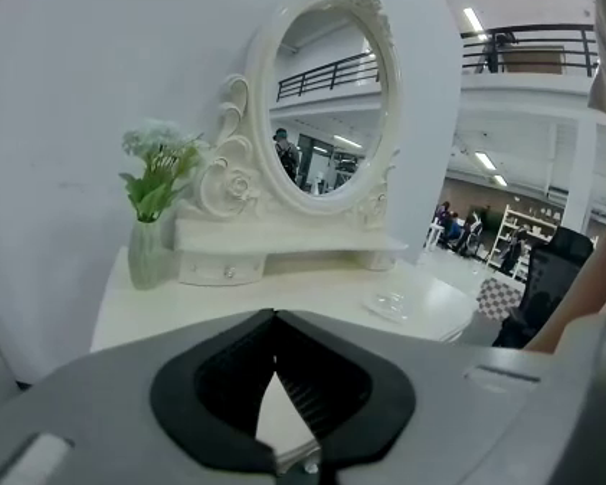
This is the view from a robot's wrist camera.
From the camera's viewpoint, the closer of pixel (462, 315) and pixel (236, 105) is pixel (236, 105).
The 3D distance between pixel (127, 137) and pixel (213, 154) comes to 9 inches.
The camera is separated from pixel (395, 320) by 19 inches.
A straight line from pixel (395, 320) to pixel (396, 102) would be 27 inches long.
The distance between the lens and pixel (213, 154) is 17 inches.
Measured from the camera, pixel (127, 137) is 8 inches away.
Pixel (238, 43) appears at a camera distance of 14 inches.
The vector from pixel (238, 43) to pixel (236, 105) has a length of 6 inches.
